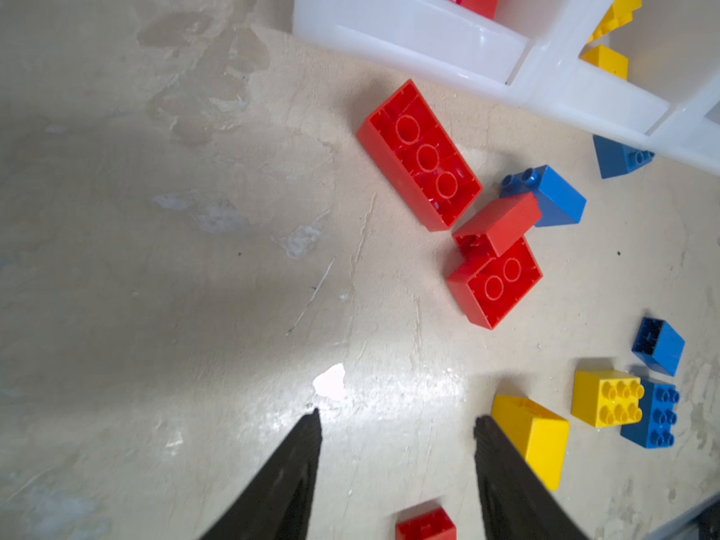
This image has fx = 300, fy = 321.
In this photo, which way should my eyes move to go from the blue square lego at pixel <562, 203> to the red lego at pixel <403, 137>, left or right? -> left
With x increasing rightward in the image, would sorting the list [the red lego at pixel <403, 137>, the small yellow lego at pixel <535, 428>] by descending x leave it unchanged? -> no
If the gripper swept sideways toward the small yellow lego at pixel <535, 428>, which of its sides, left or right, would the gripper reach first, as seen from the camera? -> left
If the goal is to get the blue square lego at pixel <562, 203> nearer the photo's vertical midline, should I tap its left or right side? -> right
